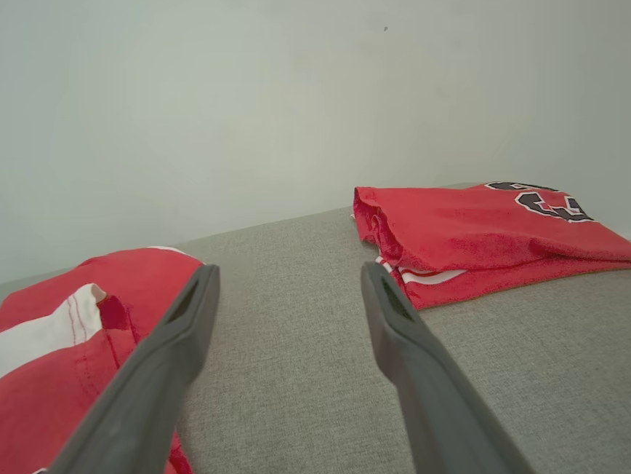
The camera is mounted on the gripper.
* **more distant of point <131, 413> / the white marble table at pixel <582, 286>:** Not in frame.
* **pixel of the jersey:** <484, 223>
